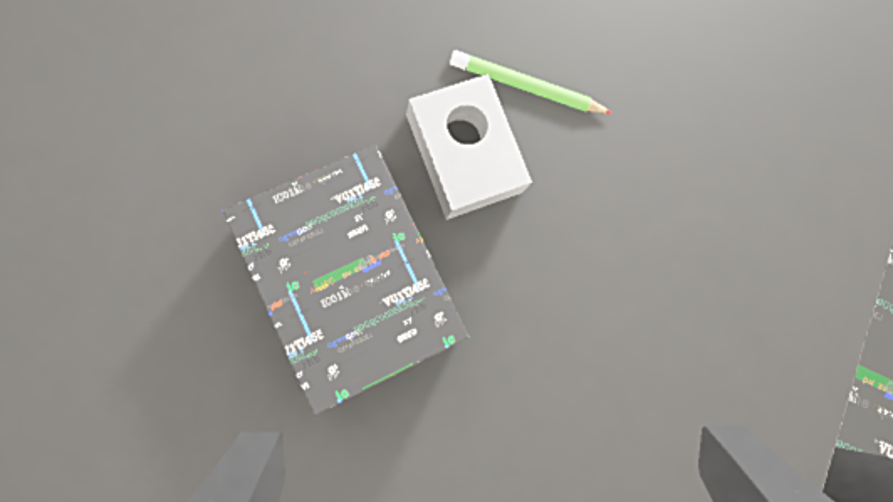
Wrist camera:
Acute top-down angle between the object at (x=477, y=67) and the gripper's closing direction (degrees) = 18
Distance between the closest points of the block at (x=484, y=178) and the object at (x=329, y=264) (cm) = 3
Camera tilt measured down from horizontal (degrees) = 79
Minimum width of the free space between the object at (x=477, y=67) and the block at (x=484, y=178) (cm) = 1
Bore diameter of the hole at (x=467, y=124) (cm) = 3
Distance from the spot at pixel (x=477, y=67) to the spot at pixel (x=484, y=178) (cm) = 9
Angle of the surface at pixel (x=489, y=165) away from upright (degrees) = 90
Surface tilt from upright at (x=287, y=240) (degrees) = 90
